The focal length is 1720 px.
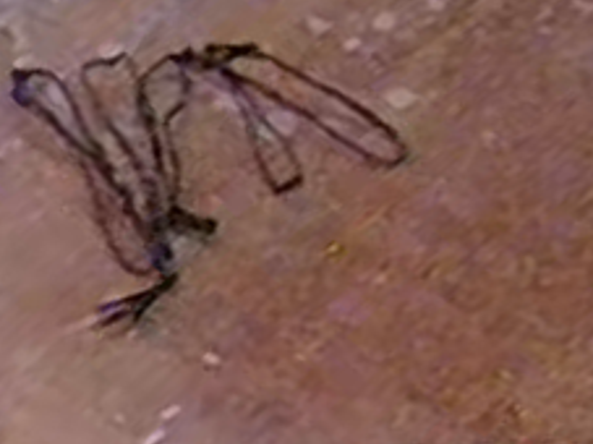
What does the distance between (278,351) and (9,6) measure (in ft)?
0.744

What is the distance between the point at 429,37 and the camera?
75.1 centimetres

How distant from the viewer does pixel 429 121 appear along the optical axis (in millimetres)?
705

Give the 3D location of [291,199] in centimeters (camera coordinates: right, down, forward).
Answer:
(-0.2, -0.9, 65.8)

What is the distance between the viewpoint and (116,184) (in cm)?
65.2

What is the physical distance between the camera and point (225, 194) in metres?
0.651

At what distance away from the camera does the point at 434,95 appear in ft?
2.363

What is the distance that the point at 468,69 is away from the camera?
2.423 feet

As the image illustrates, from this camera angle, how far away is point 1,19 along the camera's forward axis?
0.727 metres

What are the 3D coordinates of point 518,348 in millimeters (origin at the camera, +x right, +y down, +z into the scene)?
(77, 44, 604)

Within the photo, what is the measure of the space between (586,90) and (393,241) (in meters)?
0.147

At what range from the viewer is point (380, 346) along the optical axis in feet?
1.984

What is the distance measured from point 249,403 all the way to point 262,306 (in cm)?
4.4

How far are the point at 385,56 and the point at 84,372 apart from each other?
0.227 metres

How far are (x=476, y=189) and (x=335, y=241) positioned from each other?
0.214 feet

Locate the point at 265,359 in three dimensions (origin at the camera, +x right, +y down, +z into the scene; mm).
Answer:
(-11, 47, 594)

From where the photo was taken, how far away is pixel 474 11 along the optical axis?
2.529 feet

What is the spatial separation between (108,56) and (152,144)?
5.8cm
